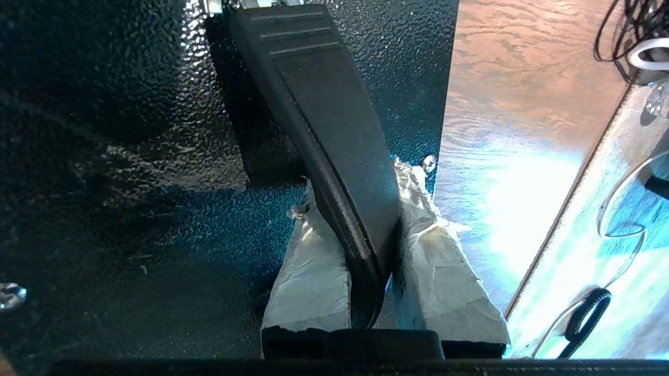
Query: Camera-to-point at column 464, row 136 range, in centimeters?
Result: 48.3 cm
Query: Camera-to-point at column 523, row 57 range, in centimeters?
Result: 46.9 cm
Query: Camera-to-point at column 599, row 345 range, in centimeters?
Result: 118.8 cm
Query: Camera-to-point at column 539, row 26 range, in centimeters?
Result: 45.8 cm
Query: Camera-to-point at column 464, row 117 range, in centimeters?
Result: 46.8 cm
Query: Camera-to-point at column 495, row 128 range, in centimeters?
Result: 50.0 cm
